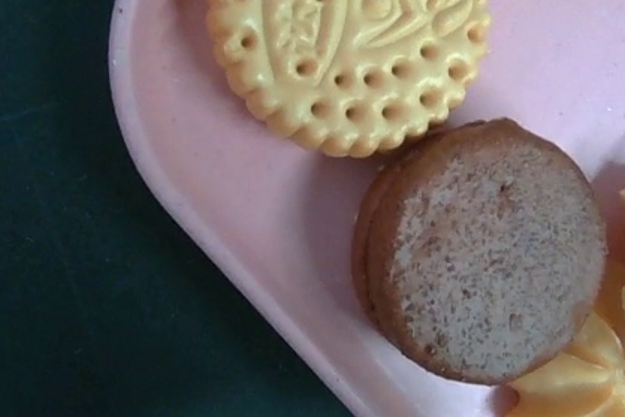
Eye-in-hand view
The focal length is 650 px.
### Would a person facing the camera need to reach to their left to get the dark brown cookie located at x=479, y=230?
Yes

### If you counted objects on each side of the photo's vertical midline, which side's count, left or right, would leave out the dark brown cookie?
Left

